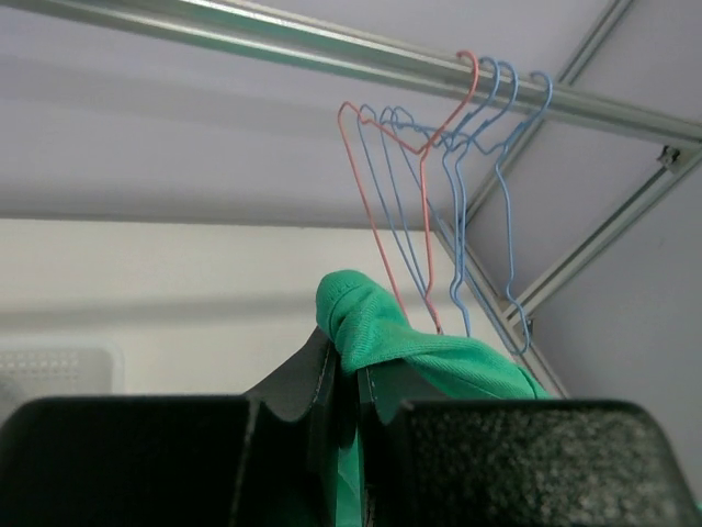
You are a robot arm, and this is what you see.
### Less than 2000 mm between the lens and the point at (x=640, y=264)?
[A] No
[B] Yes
B

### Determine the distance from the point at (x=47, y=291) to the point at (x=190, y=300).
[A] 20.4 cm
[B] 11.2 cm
A

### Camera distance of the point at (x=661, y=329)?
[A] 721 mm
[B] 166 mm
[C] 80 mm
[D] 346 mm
A

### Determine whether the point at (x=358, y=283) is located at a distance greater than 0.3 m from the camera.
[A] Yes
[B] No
B

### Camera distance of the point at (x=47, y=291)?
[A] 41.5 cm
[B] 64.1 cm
B

